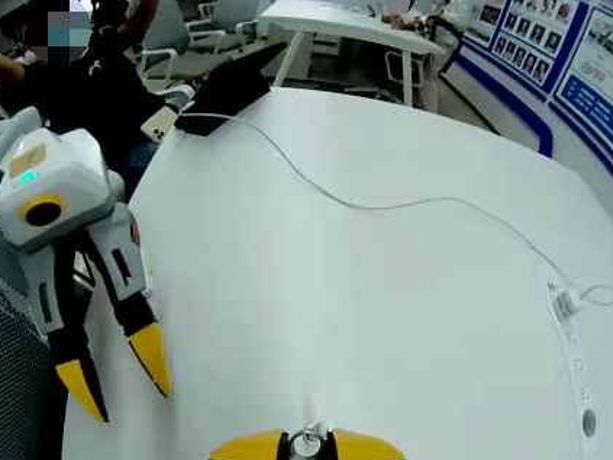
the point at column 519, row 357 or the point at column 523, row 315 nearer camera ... point at column 519, row 357
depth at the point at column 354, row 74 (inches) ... 110.9
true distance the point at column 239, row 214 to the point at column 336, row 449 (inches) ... 11.6
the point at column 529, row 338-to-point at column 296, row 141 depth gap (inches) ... 7.4
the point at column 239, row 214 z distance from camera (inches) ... 13.6
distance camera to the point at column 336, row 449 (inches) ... 3.1
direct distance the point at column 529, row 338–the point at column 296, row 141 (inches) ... 16.9
